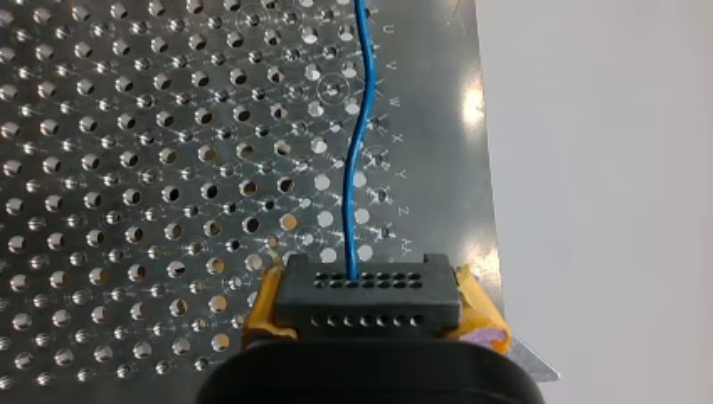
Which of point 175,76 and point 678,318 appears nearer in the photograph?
point 175,76

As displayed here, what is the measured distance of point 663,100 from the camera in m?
0.292

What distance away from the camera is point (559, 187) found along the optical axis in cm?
28.7

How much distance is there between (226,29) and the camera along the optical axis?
0.274m

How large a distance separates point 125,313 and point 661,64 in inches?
12.90

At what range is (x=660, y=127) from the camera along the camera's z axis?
29.1 centimetres

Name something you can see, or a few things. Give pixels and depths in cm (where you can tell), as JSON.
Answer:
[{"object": "black connector", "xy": [367, 292]}, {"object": "perforated table", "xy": [126, 169], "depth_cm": 26.9}, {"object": "blue cable", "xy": [355, 152]}]

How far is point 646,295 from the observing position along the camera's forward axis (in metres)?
0.291

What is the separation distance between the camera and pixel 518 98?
0.286 meters

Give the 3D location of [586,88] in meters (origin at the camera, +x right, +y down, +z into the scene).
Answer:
(0.129, -0.073, 0.289)

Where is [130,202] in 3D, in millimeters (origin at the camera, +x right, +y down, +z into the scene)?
(-120, -7, 268)

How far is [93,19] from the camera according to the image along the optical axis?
0.271m

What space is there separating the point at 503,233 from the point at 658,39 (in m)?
0.144

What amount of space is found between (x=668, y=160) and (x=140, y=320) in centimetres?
30.5

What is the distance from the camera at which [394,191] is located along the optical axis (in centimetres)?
27.5

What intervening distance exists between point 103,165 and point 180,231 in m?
0.053
